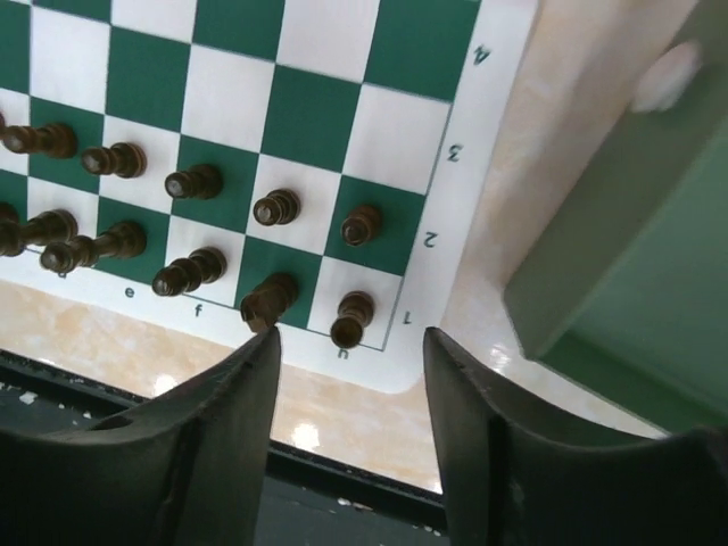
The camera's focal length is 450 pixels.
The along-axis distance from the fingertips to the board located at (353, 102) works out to 9.1 cm.
